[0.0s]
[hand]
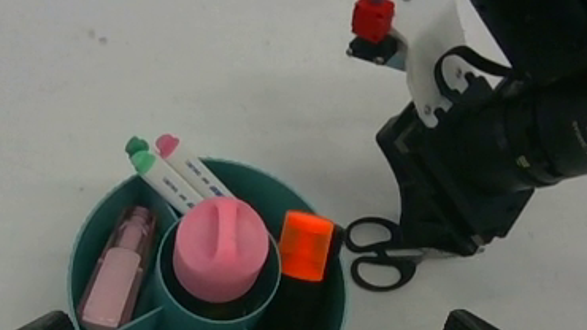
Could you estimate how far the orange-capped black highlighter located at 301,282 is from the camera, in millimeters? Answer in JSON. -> {"result_mm": 332}
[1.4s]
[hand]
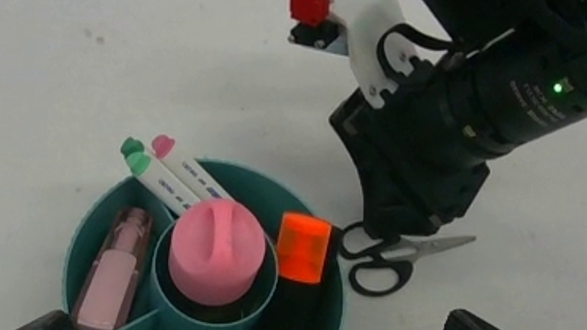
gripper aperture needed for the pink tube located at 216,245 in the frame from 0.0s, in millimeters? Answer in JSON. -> {"result_mm": 42}
